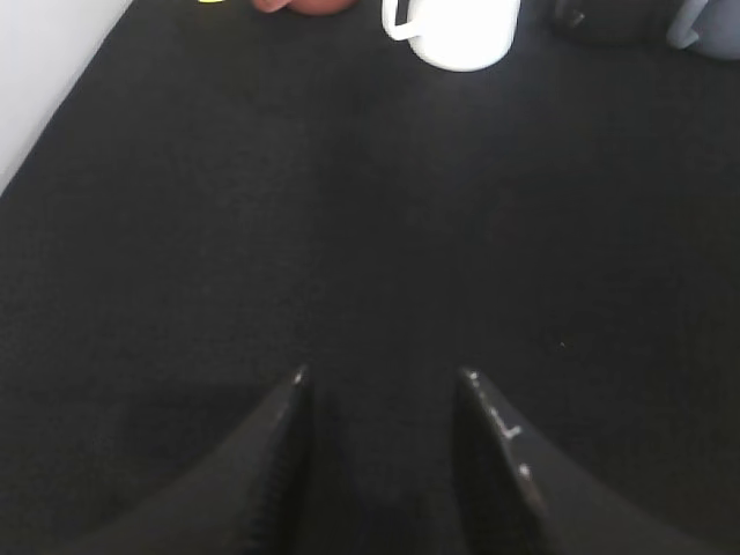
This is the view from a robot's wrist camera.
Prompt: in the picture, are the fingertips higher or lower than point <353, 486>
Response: higher

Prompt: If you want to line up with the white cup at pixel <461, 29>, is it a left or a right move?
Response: right

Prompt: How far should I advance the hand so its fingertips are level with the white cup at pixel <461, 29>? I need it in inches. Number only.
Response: 13.9

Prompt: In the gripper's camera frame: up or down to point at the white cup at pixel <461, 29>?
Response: up

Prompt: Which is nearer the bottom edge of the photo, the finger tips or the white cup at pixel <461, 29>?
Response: the finger tips

